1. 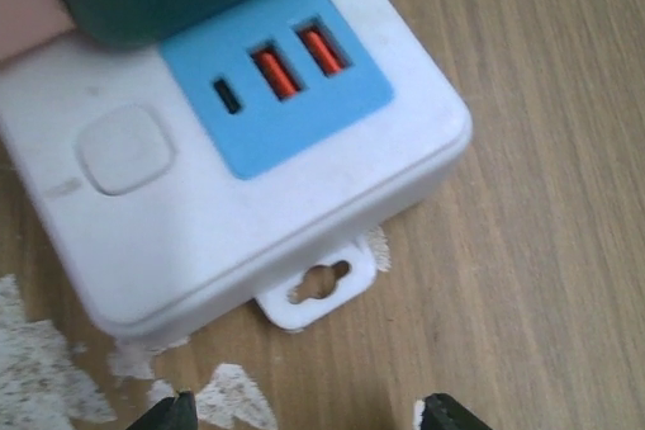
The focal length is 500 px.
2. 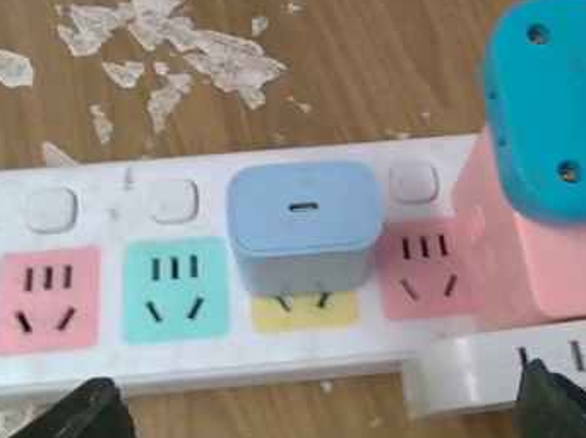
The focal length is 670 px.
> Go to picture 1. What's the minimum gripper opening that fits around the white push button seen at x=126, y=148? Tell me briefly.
The width of the white push button seen at x=126, y=148 is 1.5 centimetres.
